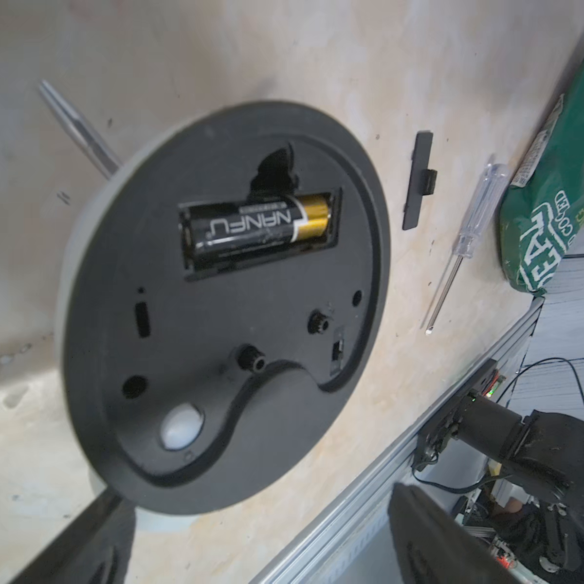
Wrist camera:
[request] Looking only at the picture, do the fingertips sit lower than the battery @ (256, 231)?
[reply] yes
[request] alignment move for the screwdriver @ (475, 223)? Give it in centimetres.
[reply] right by 18.7 and up by 2.4
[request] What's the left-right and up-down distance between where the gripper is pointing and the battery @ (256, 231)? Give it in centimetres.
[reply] right by 0.1 and up by 6.7
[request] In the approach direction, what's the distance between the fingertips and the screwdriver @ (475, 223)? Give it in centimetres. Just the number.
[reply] 21.2
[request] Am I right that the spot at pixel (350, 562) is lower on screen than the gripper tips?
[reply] yes
